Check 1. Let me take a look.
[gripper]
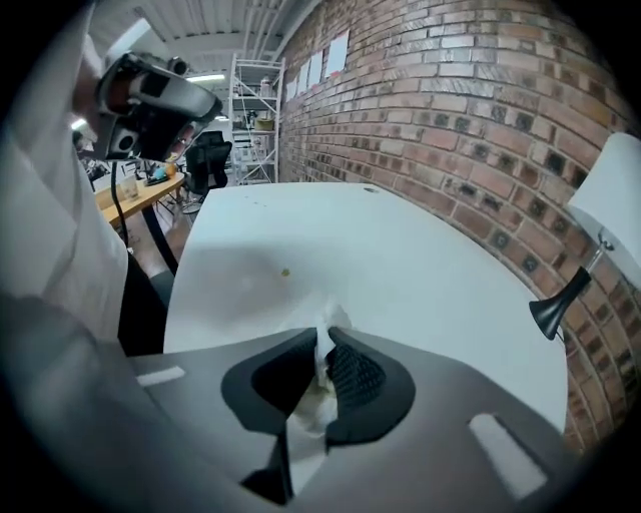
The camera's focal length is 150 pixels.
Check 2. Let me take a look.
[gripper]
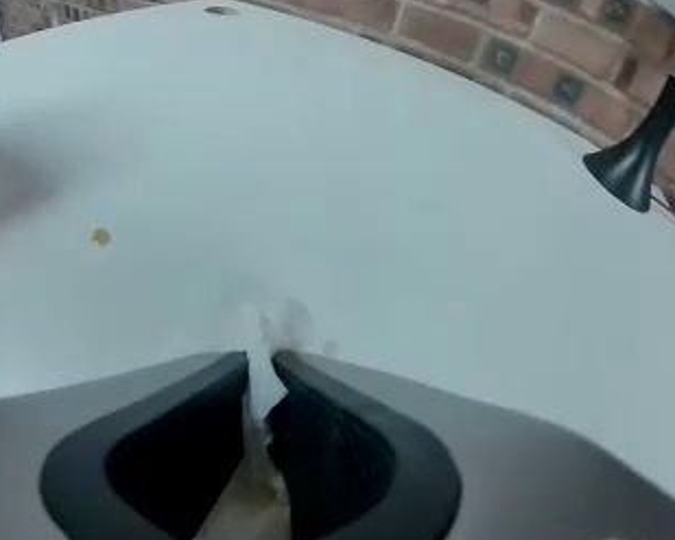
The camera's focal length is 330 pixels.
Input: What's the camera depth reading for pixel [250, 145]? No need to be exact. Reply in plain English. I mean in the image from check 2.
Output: The estimated depth of pixel [250, 145] from the camera is 0.20 meters.
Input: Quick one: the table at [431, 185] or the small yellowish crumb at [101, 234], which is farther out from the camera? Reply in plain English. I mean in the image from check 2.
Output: Ranking the small yellowish crumb at [101, 234] and the table at [431, 185] by depth, the farther comes out as the table.
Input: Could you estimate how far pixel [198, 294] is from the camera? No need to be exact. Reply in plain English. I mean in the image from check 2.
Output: Pixel [198, 294] sits 0.13 meters from the camera.
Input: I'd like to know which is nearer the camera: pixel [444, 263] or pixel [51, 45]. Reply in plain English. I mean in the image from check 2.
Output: Comparing pixel [444, 263] and pixel [51, 45], the smaller distance from the camera belongs to pixel [444, 263].
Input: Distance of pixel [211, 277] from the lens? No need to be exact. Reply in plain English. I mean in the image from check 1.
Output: The z-distance from the camera to pixel [211, 277] is 0.14 meters.
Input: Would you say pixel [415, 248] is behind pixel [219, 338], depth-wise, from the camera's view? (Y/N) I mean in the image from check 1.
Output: Y.
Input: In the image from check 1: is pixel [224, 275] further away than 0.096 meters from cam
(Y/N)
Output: Y.
